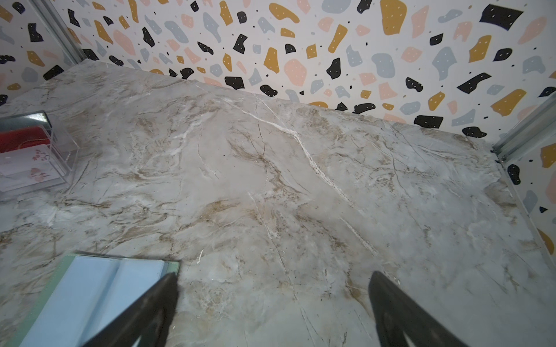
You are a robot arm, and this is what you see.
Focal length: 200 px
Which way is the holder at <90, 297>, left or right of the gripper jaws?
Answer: Pretty sure it's left.
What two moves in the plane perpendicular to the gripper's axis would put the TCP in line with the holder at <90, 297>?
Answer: Move 0.222 m left and 0.149 m down.
